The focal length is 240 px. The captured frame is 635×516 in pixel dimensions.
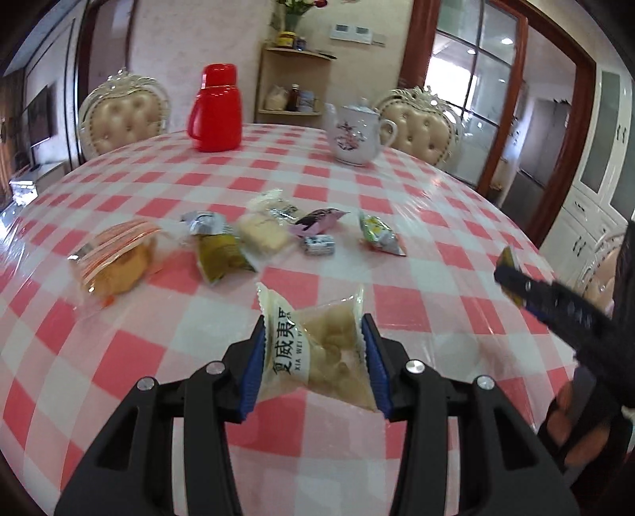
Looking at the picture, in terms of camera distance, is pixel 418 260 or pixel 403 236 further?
pixel 403 236

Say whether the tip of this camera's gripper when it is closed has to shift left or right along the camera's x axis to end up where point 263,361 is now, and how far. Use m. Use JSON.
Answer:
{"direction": "left", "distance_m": 0.023}

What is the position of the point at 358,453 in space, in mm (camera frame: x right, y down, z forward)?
(27, 124, 120)

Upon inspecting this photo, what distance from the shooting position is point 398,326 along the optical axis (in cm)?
20.9

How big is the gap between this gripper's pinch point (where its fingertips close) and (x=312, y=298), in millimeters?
91

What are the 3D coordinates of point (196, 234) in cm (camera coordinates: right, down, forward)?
(-11.7, -2.6, 21.7)

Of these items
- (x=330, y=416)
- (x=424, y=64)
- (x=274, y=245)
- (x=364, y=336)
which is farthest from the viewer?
(x=424, y=64)

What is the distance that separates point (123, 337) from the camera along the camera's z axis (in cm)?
14.9

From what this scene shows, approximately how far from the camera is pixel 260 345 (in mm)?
97

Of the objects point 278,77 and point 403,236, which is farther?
point 278,77

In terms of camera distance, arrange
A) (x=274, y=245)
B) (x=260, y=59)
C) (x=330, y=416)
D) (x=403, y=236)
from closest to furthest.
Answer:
(x=330, y=416)
(x=274, y=245)
(x=403, y=236)
(x=260, y=59)

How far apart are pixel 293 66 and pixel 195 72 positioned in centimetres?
55.6

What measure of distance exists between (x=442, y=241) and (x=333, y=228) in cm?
17.5

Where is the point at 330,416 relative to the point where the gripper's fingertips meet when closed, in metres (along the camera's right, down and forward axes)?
(0.009, 0.069, 0.010)

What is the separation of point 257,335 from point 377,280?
17.9 centimetres

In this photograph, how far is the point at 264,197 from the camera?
0.32m

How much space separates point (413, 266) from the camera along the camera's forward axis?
0.924 ft

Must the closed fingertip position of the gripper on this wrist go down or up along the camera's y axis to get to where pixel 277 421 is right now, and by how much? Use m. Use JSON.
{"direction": "down", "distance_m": 0.069}

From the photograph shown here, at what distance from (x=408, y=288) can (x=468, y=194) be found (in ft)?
1.72

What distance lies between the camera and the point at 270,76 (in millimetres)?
1016

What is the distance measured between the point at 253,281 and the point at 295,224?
0.09 m

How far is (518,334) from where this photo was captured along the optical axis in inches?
8.29

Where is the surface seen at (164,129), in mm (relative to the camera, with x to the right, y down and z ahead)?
(-831, -715, 998)

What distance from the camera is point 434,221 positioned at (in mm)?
395

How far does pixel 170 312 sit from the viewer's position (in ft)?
0.59

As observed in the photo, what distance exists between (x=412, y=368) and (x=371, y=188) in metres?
0.43

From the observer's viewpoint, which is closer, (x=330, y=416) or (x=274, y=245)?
(x=330, y=416)
